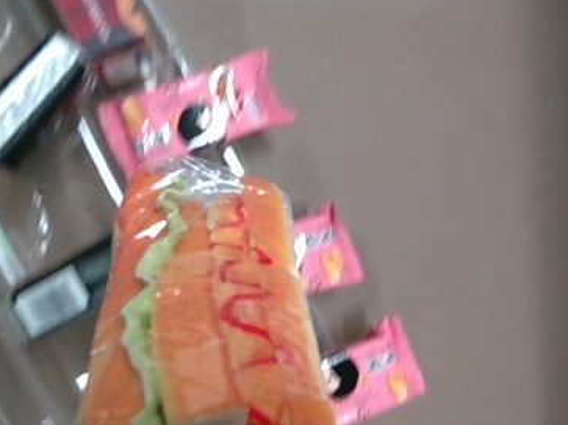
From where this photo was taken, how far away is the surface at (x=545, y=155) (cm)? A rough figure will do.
52 centimetres

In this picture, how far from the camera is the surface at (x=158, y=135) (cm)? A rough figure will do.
39 centimetres

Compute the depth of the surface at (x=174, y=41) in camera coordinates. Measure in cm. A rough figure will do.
45 centimetres

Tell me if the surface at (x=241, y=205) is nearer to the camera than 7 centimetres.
no

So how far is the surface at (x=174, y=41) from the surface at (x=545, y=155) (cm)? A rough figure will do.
32 centimetres

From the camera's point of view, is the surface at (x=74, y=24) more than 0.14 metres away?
yes

